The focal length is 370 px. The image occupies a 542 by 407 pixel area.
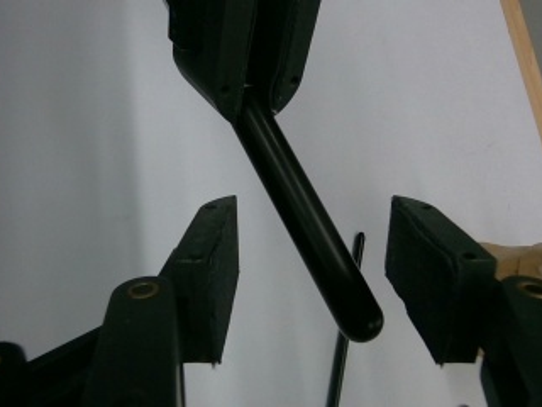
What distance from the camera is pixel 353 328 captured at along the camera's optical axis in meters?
0.092

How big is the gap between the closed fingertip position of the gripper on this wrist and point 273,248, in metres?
0.114

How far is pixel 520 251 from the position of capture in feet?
0.771

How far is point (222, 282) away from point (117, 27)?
19.5cm

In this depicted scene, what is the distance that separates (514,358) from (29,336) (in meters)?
0.180

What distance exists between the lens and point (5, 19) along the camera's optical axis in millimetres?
190

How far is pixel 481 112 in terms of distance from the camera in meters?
0.360

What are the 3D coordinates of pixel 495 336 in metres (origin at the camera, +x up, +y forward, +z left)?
(-0.023, 0.062, -0.039)

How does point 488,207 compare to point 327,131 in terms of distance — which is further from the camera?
point 488,207

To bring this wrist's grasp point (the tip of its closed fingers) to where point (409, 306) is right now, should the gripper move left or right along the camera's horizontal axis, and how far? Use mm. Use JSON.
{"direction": "right", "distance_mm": 21}

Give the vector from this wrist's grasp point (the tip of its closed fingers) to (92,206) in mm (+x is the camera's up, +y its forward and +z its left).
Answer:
(5, 73, 101)

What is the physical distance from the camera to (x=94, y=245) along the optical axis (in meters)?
0.181

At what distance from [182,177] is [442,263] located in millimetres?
164

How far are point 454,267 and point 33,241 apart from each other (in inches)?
6.96

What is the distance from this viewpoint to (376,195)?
27.1 cm

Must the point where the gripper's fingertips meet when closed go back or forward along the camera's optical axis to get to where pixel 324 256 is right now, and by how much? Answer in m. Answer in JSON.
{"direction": "back", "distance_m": 0.018}

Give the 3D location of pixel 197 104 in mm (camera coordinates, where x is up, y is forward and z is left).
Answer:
(60, 225, 44)

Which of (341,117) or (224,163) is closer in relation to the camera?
(224,163)

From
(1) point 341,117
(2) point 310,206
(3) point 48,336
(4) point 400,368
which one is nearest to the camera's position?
(2) point 310,206

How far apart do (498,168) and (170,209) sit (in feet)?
1.032

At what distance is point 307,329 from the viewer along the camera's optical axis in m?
0.219

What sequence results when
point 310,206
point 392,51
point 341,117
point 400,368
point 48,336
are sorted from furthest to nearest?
point 392,51 → point 341,117 → point 400,368 → point 48,336 → point 310,206

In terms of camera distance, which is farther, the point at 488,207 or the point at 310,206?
the point at 488,207

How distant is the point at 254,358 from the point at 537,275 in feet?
0.573

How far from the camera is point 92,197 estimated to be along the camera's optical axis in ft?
0.612

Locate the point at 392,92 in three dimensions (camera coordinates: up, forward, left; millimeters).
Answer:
(94, 308, -103)

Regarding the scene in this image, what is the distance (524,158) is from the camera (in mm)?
372
